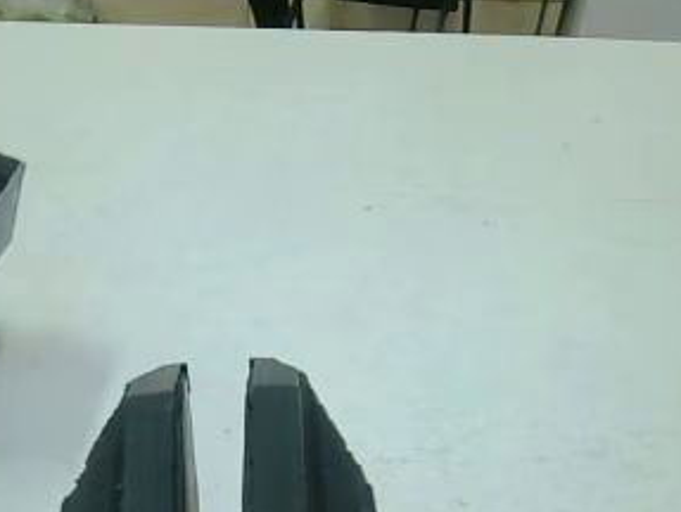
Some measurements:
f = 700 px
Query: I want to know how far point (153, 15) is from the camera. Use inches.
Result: Approximately 103.7 inches.
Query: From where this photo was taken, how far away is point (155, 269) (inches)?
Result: Somewhere near 9.9 inches.
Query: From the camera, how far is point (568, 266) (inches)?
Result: Maybe 11.0 inches.
